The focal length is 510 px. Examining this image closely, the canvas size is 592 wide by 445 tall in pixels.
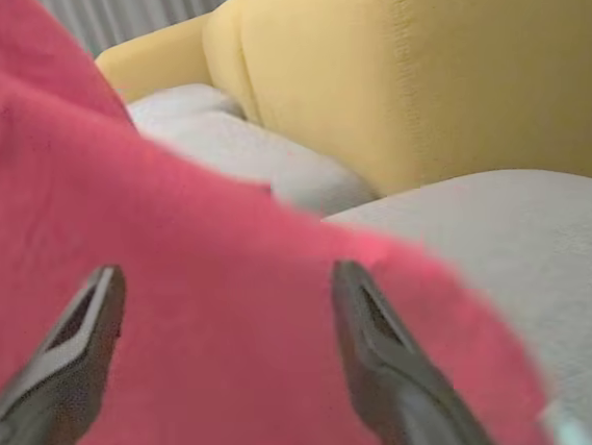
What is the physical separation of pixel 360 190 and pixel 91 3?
3208 millimetres

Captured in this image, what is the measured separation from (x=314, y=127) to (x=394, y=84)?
36.5cm

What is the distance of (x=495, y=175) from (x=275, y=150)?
439 millimetres

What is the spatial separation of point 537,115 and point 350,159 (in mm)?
275

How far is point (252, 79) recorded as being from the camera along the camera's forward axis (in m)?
1.637

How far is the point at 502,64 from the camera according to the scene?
64.8cm

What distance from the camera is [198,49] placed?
2713mm

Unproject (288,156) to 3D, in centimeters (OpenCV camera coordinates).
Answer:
(-1.4, -10.9, 87.1)

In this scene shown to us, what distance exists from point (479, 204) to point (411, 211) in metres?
0.057

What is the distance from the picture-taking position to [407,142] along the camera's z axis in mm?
687

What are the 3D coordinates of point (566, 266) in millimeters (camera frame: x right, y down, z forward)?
(173, 29, 356)

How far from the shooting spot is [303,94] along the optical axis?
1034mm

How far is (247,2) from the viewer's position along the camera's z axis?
1.477 m

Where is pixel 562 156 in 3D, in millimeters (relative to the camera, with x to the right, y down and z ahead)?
(338, -83, 709)

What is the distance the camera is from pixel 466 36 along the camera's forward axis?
62.8 cm

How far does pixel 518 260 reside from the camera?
374mm

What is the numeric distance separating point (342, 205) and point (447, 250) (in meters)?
0.341

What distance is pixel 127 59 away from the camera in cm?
268.0
